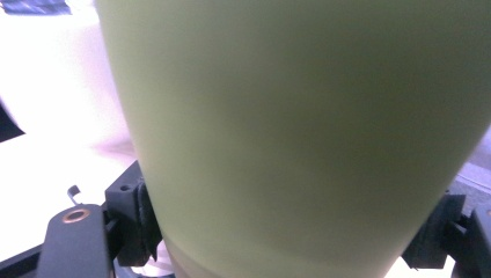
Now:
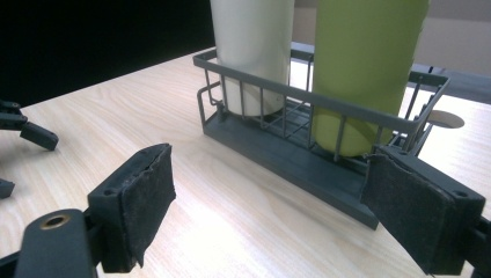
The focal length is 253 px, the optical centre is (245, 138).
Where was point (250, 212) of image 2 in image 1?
out of view
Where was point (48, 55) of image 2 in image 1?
out of view
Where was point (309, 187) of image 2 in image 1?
out of view
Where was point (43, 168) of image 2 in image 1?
out of view
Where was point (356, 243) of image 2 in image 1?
out of view
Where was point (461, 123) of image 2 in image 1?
hidden
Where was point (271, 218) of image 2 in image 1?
out of view
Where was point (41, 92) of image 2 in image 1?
out of view
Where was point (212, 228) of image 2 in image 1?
out of view
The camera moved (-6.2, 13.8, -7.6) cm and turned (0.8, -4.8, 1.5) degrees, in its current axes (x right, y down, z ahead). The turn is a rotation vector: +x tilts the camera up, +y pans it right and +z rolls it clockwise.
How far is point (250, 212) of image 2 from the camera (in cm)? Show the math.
Match in image 1: out of view, so can't triangulate
Depth by eye ≈ 23.2 cm
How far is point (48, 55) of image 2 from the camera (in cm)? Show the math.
Match in image 1: out of view, so can't triangulate
Depth by eye ≈ 59.9 cm
